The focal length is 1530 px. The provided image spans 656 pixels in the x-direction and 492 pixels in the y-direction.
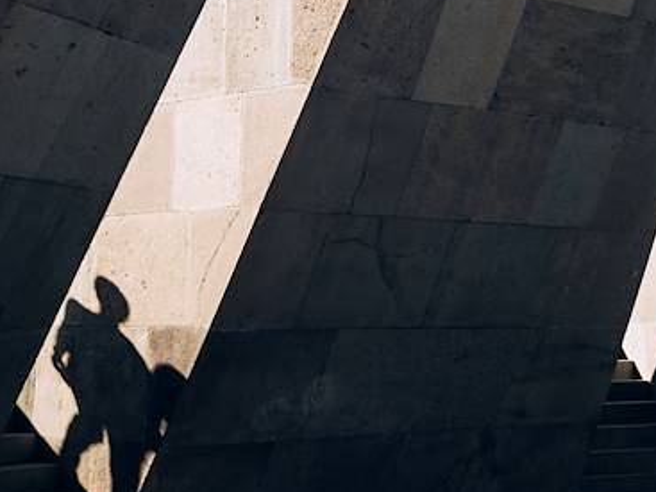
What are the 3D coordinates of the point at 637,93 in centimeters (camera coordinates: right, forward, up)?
(238, 1166, 117)

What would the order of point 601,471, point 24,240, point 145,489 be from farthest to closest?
point 601,471
point 145,489
point 24,240

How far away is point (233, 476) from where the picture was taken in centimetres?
1070

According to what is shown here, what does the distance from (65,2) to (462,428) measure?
214 inches

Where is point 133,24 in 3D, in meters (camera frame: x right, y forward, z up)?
(-1.04, 8.29, 1.19)

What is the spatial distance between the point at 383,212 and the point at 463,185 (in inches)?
27.1

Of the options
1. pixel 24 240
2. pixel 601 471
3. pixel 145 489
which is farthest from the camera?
pixel 601 471

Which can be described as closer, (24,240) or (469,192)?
(24,240)

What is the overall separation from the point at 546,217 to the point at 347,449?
2.34 metres

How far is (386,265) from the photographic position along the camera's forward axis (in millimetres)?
10969

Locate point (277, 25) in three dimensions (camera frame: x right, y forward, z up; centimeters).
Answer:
(-33, 1029, 147)

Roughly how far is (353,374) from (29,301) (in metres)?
3.04

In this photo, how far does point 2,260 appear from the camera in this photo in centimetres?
839

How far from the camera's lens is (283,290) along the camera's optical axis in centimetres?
1056

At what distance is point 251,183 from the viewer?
33.7 feet

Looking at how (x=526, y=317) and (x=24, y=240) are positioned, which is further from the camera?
(x=526, y=317)

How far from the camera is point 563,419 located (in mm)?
12562

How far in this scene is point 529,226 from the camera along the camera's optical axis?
38.2 feet

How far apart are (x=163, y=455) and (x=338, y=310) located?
5.19ft

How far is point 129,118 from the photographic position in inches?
341

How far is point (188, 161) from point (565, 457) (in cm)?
424

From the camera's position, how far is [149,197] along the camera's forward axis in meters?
11.0

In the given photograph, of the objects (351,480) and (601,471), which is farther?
(601,471)
